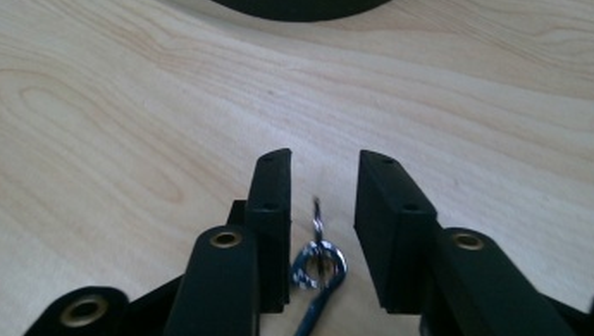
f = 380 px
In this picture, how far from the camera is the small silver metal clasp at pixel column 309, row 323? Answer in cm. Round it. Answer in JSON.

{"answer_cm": 13}

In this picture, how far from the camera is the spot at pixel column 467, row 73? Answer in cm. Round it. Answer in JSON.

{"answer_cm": 17}

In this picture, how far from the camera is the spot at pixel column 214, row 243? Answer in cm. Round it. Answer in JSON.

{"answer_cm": 7}

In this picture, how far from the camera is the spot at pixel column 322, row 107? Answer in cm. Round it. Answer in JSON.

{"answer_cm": 16}

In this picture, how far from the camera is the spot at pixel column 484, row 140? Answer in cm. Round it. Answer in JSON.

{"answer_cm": 15}

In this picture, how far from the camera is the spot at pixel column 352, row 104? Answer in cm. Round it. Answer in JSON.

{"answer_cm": 16}

